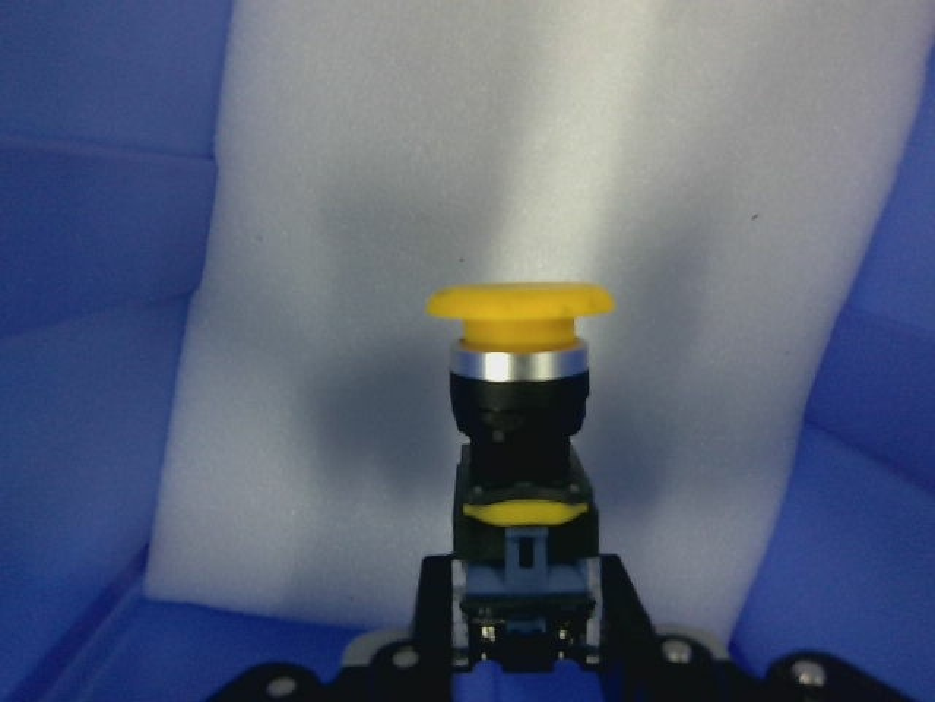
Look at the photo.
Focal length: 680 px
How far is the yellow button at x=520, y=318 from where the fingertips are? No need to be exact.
The fingertips are 3in from the yellow button at x=520, y=318.
